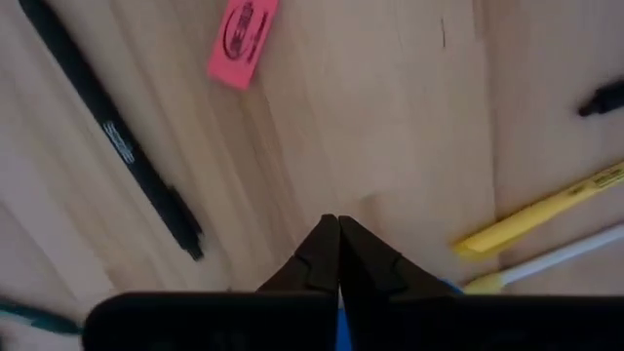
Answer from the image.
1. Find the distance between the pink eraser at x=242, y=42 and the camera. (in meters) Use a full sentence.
Relative to the camera, the pink eraser at x=242, y=42 sits at a depth of 0.136 m.
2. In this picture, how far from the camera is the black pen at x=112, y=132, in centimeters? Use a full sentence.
Seen from the camera, the black pen at x=112, y=132 lies at a depth of 14.1 cm.
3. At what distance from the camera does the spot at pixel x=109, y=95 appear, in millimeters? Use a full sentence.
The distance between the lens and the spot at pixel x=109, y=95 is 141 mm.
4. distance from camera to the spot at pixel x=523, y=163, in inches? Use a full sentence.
The spot at pixel x=523, y=163 has a depth from the camera of 7.2 in.
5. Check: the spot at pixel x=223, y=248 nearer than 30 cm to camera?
yep
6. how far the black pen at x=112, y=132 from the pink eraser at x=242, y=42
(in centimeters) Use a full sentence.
The straight-line distance between the black pen at x=112, y=132 and the pink eraser at x=242, y=42 is 7.1 cm.
